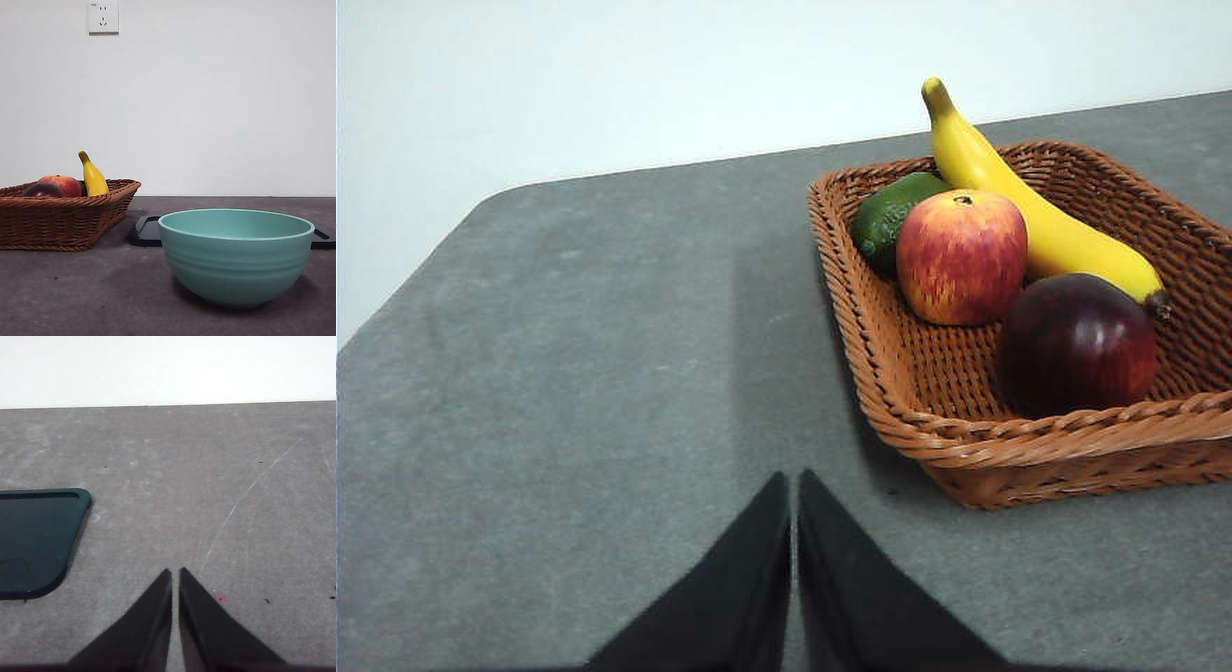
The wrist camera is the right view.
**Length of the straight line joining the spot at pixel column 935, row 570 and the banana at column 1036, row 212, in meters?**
0.226m.

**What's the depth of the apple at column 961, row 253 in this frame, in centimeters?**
32.2cm.

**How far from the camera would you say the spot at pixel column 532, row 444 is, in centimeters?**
32.5cm.

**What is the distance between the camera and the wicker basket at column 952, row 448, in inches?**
8.3in.

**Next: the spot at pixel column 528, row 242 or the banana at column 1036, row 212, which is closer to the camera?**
The banana at column 1036, row 212.

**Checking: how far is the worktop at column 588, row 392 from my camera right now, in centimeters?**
35.8cm.

